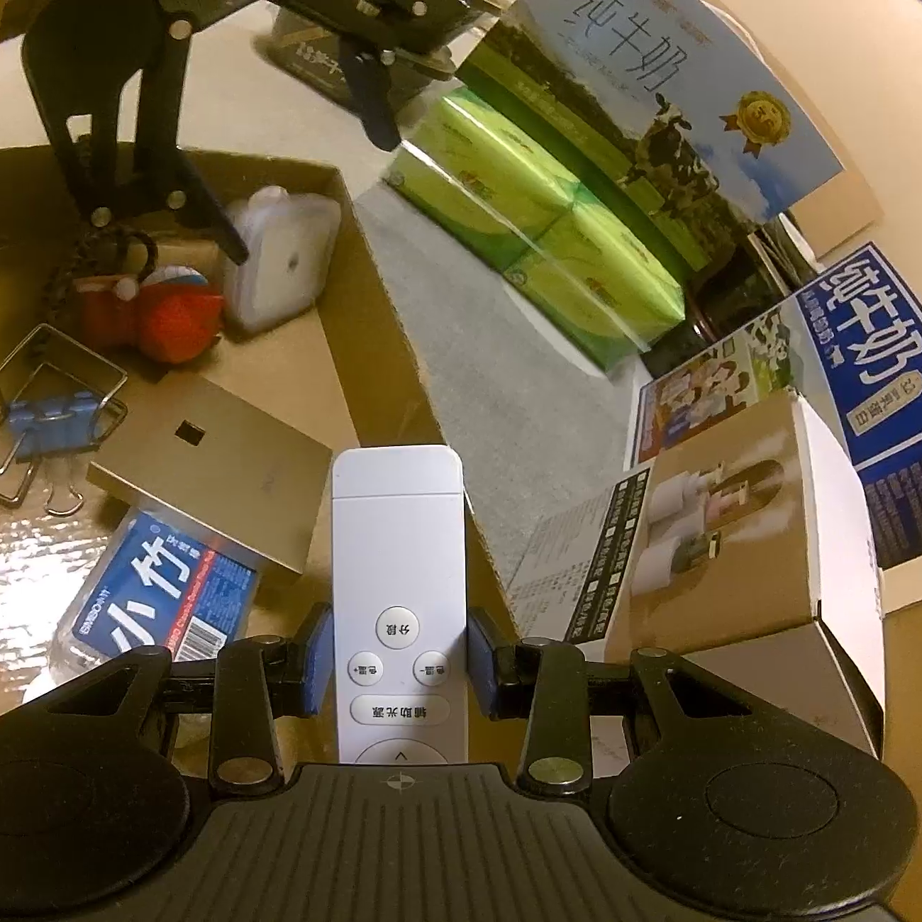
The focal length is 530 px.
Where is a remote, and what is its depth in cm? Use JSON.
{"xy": [399, 568], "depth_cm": 13.6}
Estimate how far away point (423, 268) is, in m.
0.365
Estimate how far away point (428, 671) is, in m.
0.130
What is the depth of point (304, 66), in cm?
38.2
